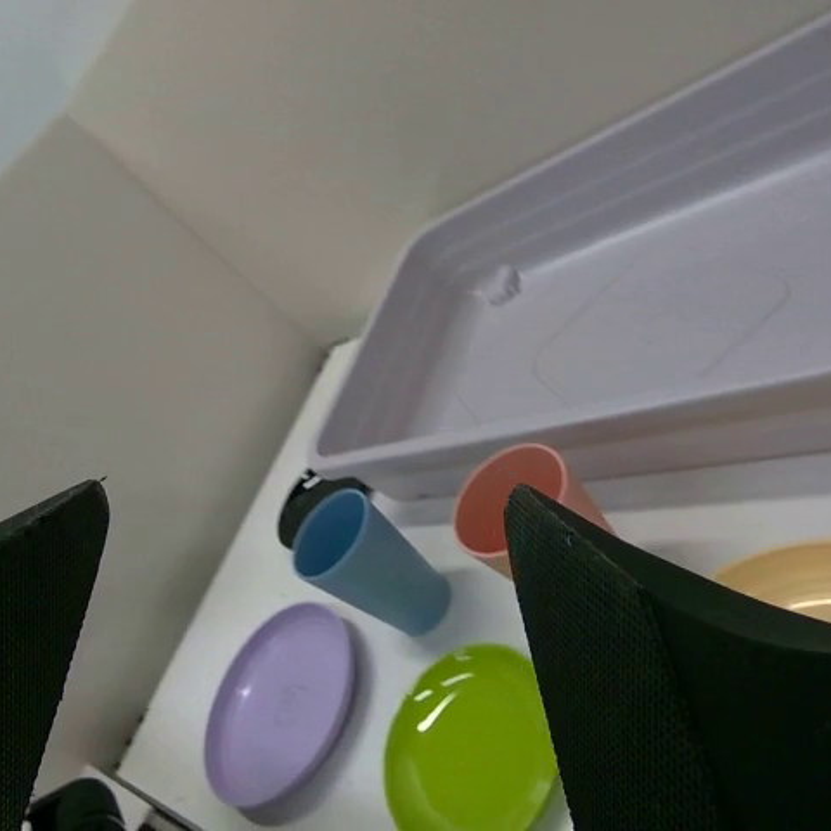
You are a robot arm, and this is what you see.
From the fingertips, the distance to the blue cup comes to 39 cm.
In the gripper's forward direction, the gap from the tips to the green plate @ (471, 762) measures 4 cm.
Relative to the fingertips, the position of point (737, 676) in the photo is lower.
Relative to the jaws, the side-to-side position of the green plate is 11 cm right.
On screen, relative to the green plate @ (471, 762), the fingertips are higher.
